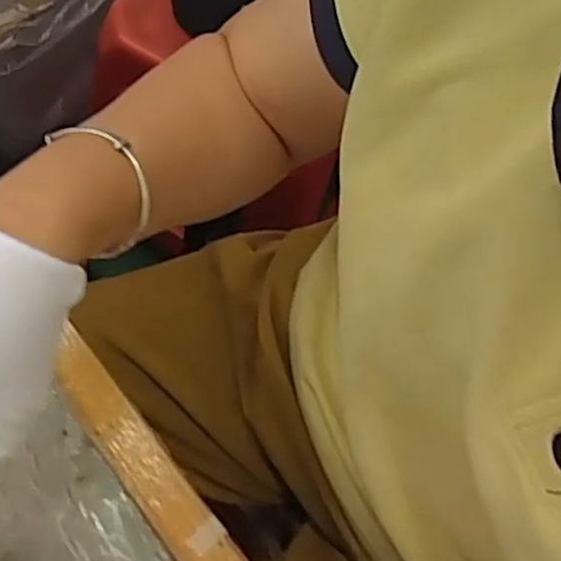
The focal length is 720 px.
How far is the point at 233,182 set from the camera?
0.389 meters

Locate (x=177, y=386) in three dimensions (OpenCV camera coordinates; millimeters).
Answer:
(-81, 79, 570)

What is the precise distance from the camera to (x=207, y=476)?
0.585m

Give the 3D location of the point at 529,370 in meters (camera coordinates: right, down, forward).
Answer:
(0.078, 0.026, 0.264)

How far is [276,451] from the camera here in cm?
52.5

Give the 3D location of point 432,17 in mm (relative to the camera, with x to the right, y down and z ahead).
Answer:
(49, -86, 236)

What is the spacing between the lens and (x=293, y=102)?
1.197 ft

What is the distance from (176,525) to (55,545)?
0.230 feet

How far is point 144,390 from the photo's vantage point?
56.7cm

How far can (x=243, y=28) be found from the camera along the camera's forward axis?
0.380m

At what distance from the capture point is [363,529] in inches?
18.66

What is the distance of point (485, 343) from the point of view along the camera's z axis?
0.275 meters

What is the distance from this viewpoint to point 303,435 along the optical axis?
503mm
